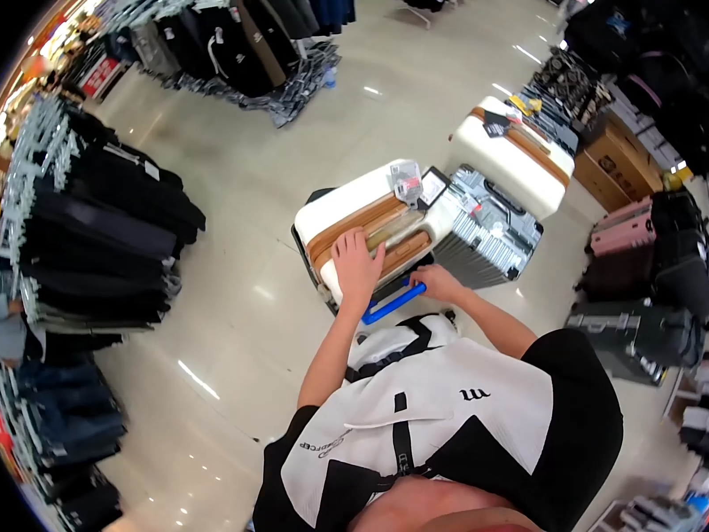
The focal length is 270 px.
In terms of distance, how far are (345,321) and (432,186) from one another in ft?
1.146

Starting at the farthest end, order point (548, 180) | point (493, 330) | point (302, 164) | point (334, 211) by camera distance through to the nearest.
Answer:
point (302, 164) → point (548, 180) → point (334, 211) → point (493, 330)

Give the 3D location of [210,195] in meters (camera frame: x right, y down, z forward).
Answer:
(-1.093, -0.531, 1.801)

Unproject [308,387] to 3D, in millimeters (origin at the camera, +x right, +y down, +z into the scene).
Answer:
(-84, 209, 437)

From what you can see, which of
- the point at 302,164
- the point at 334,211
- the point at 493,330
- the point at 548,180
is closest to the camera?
the point at 493,330

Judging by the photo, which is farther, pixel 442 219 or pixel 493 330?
pixel 442 219

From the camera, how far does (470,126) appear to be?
0.872 meters

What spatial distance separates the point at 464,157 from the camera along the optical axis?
3.150 feet

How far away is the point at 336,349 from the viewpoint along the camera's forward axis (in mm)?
479

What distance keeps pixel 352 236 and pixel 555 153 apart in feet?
3.073

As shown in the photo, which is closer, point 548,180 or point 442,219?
point 442,219

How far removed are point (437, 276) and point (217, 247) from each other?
1.677 m

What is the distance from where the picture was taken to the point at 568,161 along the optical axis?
82.0 cm

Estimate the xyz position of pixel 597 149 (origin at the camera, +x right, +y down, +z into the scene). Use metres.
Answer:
(1.781, -0.896, 1.275)

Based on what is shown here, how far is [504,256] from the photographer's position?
2.856 ft

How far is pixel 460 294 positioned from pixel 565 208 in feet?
6.479

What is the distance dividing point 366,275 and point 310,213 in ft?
0.712

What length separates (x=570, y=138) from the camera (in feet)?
3.189

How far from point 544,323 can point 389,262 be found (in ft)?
5.509

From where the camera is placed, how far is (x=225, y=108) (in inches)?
74.10

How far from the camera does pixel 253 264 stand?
1704 mm

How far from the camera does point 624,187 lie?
4.424 feet
